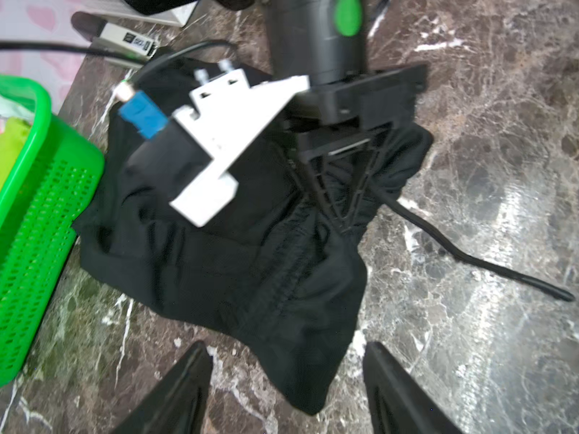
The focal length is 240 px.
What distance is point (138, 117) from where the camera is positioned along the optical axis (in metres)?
0.112

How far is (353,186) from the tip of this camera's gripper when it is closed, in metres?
0.108

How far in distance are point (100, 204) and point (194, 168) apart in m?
0.273

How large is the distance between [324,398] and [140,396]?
0.193 meters

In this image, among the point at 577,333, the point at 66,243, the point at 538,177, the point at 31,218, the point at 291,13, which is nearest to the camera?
the point at 291,13

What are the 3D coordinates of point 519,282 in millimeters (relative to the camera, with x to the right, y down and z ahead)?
(165, 44, 174)

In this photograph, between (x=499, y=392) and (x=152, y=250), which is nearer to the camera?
(x=499, y=392)

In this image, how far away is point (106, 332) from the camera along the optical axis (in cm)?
28.1

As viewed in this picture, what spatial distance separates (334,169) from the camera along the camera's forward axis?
0.162 metres

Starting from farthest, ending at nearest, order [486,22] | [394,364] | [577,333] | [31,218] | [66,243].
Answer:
[66,243], [31,218], [486,22], [577,333], [394,364]

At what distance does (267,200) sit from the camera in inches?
9.32

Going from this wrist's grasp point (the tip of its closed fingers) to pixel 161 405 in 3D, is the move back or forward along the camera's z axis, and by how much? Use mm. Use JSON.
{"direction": "back", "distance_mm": 28}

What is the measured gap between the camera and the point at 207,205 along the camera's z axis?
0.399 feet

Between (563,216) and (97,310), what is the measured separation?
0.456 metres

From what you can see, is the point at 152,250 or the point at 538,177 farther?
the point at 152,250

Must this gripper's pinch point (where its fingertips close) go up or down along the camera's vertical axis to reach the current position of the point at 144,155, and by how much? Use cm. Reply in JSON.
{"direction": "up", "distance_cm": 7.6}

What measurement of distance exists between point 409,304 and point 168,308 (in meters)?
0.221

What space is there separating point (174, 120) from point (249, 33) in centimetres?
26.8

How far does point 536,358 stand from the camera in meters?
0.163

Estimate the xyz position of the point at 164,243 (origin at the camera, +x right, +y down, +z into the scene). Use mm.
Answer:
(-129, 25, 251)

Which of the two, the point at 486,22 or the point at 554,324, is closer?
the point at 554,324

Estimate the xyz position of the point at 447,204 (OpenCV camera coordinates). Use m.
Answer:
(0.129, -0.010, 0.199)

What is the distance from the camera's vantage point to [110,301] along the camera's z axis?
289mm

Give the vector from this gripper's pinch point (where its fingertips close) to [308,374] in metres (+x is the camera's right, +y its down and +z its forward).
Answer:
(0.015, 0.066, 0.095)

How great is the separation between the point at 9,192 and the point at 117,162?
0.330ft

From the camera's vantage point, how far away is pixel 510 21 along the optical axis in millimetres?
214

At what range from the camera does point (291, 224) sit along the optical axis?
21.9 cm
